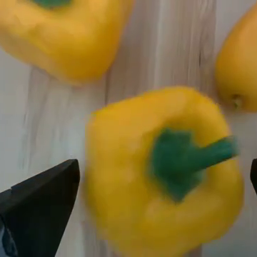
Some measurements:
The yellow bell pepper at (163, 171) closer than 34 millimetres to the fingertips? Yes.
